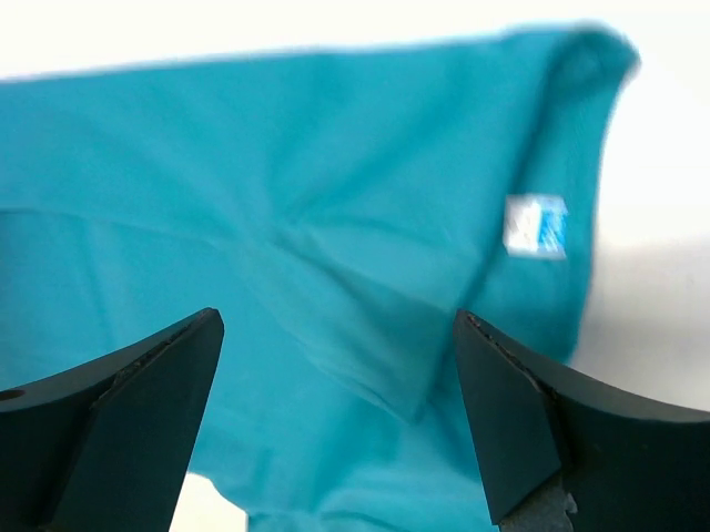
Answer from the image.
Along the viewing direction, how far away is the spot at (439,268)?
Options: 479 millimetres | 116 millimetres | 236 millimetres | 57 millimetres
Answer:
236 millimetres
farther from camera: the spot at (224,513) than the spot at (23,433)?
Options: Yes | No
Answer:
Yes
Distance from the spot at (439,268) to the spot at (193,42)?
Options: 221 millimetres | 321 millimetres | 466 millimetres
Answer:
221 millimetres
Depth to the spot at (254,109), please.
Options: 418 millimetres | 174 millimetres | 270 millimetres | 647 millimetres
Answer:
270 millimetres
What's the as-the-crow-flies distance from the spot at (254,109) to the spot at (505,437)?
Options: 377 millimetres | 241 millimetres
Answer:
241 millimetres
